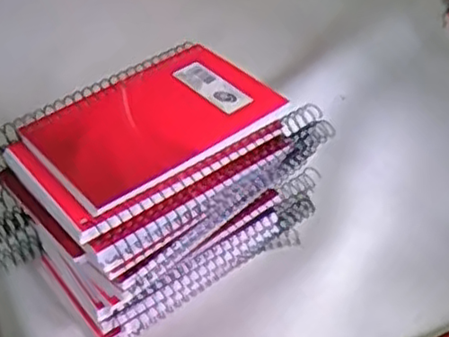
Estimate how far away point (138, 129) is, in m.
0.363
